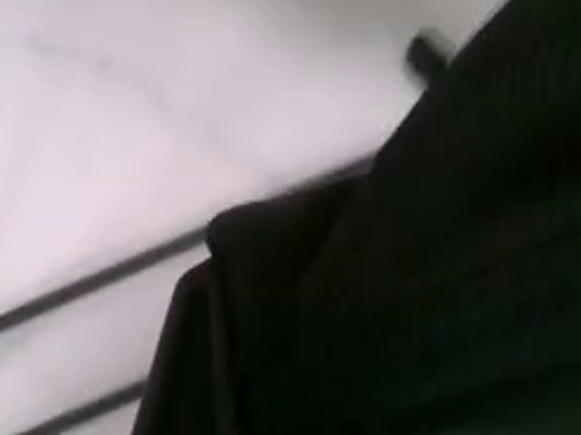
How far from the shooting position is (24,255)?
892 mm

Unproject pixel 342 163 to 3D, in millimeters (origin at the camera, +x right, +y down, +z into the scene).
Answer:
(57, -63, 954)

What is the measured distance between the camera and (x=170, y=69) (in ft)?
3.335

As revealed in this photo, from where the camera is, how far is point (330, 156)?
3.143ft

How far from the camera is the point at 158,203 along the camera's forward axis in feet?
3.039

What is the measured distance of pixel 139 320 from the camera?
2.812 ft

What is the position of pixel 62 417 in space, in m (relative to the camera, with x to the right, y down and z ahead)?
(-0.252, 0.221, 0.802)

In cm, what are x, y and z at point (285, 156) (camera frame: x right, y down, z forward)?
(-1.0, -7.3, 95.8)

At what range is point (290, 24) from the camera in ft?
3.447

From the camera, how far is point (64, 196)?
36.56 inches

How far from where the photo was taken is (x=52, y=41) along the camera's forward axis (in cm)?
103.9

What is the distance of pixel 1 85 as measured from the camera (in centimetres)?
100.5
